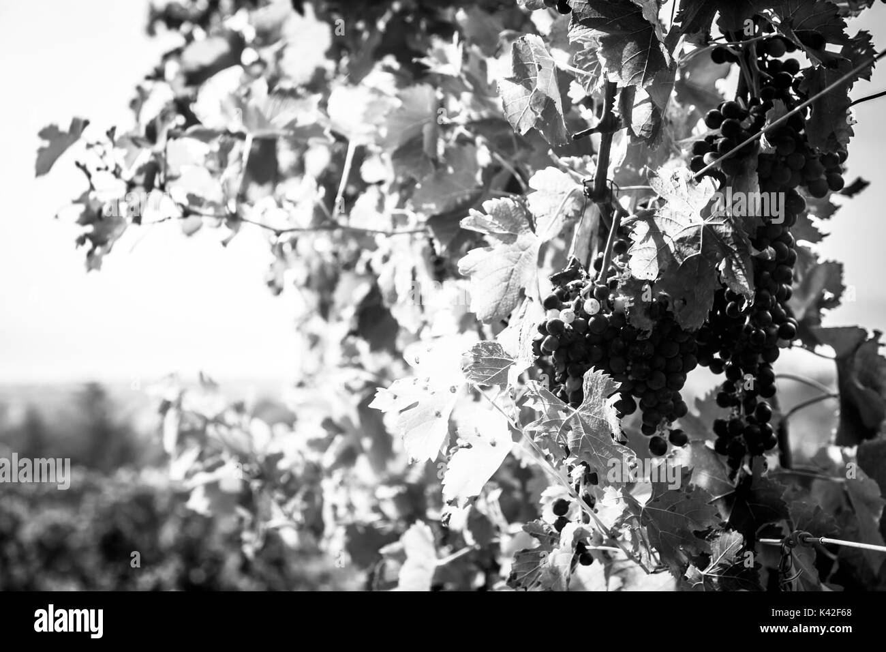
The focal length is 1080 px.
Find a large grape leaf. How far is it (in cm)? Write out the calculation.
Pixel: (688, 247)
Edge pixels: (660, 176), (706, 316)
Apparent size = √((706 - 660)² + (316 - 176)²) = 147 px
Actual size ≈ 9.4 cm
Distance from the camera = focal length · actual size / apparent size = 1080 · 9.4 / 147 = 69.1 cm
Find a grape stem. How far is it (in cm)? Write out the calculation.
Pixel: (602, 183)
Edge pixels: (602, 280), (608, 82)
Apparent size = √((608 - 602)² + (280 - 82)²) = 198 px
Actual size ≈ 13.4 cm
Distance from the camera = focal length · actual size / apparent size = 1080 · 13.4 / 198 = 73.1 cm
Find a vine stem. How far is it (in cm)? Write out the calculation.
Pixel: (277, 230)
Edge pixels: (144, 223), (426, 230)
Apparent size = √((426 - 144)² + (230 - 223)²) = 282 px
Actual size ≈ 25.7 cm
Distance from the camera = focal length · actual size / apparent size = 1080 · 25.7 / 282 = 98.4 cm
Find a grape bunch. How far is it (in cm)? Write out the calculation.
Pixel: (775, 260)
Edge pixels: (732, 472), (782, 40)
Apparent size = √((782 - 732)² + (472 - 40)²) = 435 px
Actual size ≈ 29.8 cm
Distance from the camera = focal length · actual size / apparent size = 1080 · 29.8 / 435 = 74.0 cm
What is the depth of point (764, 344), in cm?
73.3
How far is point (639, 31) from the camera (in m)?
0.654
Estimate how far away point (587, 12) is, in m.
0.657
